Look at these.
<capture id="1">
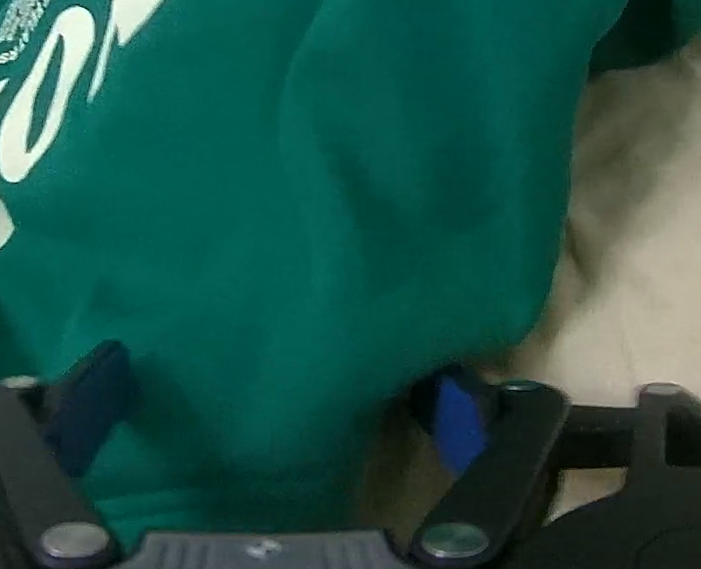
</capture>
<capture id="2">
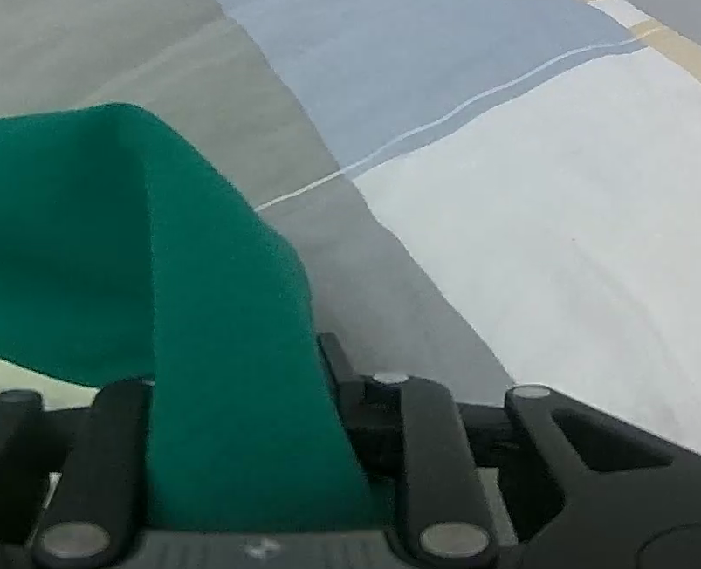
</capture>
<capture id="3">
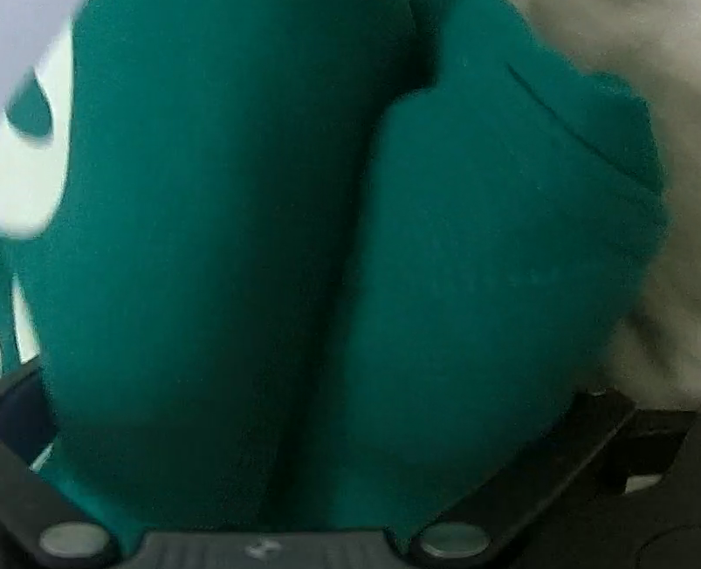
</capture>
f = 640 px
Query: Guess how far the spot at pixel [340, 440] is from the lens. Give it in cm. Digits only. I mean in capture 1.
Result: 13.4
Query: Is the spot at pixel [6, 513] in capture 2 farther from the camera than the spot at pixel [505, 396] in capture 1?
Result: nope
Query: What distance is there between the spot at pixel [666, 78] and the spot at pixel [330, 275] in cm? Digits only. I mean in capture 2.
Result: 16.3
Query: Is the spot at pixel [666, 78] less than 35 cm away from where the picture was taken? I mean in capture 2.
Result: yep
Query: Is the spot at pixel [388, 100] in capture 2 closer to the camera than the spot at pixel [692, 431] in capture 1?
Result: nope
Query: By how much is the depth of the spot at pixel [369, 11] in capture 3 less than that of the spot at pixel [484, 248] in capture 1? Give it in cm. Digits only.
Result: 3.9
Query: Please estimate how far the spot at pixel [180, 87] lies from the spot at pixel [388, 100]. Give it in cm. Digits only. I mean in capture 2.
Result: 7.6
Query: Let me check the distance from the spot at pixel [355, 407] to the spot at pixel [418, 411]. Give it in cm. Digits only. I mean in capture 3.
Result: 1.0
